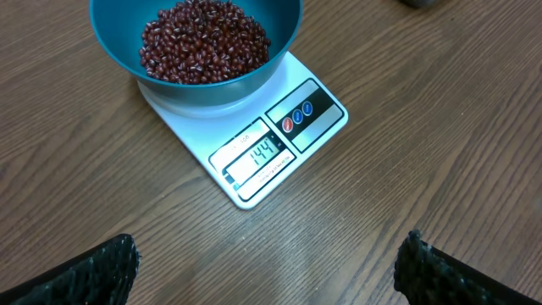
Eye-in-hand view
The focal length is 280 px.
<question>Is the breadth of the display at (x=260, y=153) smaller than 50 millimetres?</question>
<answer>Yes</answer>
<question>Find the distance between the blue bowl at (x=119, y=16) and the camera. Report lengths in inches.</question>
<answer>9.5 inches</answer>
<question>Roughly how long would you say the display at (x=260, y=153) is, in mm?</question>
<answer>51 millimetres</answer>
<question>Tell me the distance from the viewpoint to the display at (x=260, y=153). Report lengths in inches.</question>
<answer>10.6 inches</answer>
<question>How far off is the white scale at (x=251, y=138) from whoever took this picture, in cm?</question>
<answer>27.0 centimetres</answer>
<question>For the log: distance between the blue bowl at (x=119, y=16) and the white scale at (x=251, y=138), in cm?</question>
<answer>15.8 centimetres</answer>
